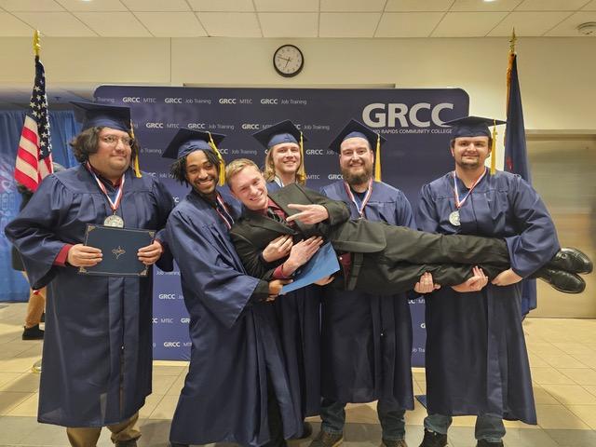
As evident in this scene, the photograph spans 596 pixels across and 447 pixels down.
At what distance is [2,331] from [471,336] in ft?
16.0

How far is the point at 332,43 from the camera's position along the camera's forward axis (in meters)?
4.40

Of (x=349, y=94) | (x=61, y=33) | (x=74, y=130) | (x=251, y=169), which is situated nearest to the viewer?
(x=251, y=169)

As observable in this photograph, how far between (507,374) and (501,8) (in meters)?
3.54

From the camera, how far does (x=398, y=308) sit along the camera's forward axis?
2.04 m

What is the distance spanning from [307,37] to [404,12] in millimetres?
1084

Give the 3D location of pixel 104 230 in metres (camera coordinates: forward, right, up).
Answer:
(1.70, -0.85, -0.03)

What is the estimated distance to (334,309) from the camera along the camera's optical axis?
2.05m

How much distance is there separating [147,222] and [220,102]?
5.82 ft

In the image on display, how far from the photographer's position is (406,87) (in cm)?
441

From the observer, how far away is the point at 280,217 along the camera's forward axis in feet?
5.87

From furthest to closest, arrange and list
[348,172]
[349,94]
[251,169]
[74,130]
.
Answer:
[74,130]
[349,94]
[348,172]
[251,169]

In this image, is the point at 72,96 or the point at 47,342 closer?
the point at 47,342

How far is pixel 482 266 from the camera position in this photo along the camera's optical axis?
185cm

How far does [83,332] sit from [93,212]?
1.83 feet

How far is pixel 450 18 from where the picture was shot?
13.0 feet

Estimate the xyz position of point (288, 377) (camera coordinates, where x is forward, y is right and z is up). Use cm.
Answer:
(186, -5, -74)

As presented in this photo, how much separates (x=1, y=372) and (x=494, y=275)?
3893 mm

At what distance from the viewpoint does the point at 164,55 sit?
4.42 meters

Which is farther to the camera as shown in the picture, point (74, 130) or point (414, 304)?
point (74, 130)

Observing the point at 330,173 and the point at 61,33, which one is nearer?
the point at 330,173

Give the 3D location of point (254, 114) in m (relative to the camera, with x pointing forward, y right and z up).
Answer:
(3.38, -0.38, 0.95)

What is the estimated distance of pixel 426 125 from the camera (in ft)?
10.9
